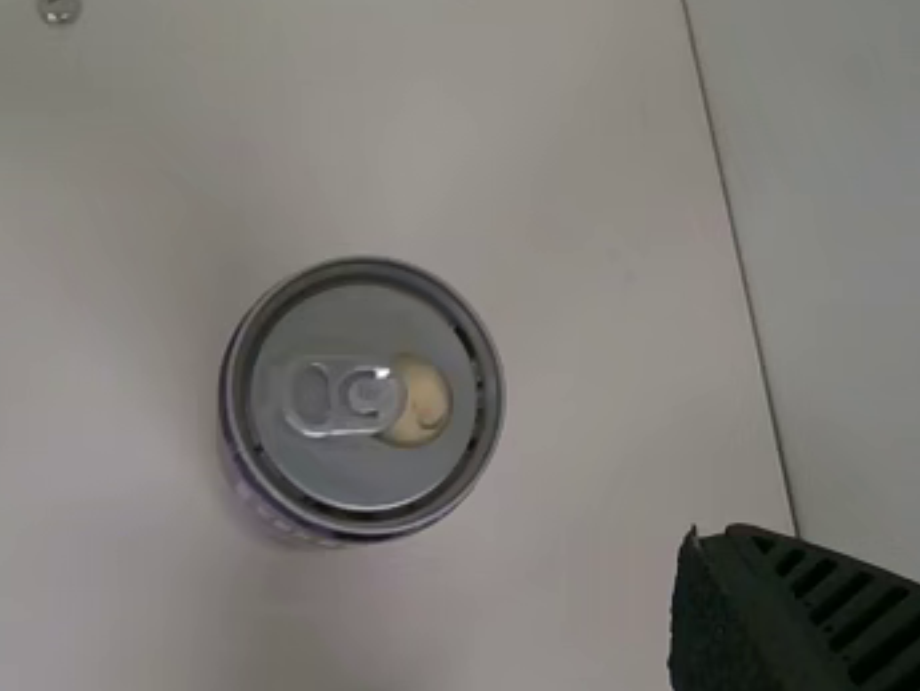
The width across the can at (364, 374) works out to 56mm.
